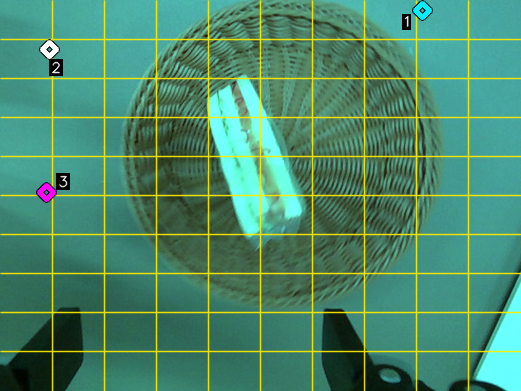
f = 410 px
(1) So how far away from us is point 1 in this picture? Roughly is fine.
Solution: 39 cm
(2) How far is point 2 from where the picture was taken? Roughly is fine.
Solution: 40 cm
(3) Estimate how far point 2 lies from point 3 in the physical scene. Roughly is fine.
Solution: 15 cm
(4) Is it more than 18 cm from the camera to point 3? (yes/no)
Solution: Yes
